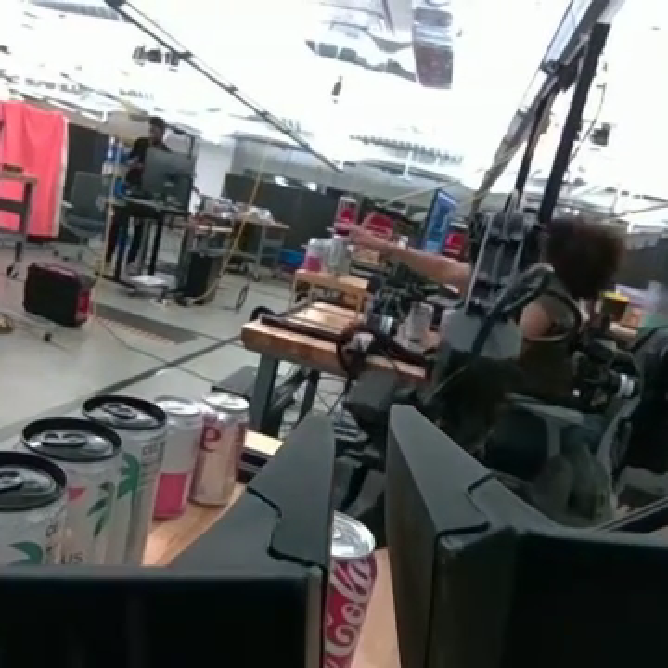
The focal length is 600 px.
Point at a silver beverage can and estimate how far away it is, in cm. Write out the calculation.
Pixel: (227, 409)
Opposite edges: (213, 506), (228, 394)
Apparent span = sqrt((228 - 213)**2 + (506 - 394)**2) = 113 px
Real span ~ 13.3 cm
Depth = focal length * real span / apparent span = 600 * 13.3 / 113 = 70.6 cm
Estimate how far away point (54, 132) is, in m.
5.234
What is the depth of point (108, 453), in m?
0.330
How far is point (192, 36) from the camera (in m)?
5.224
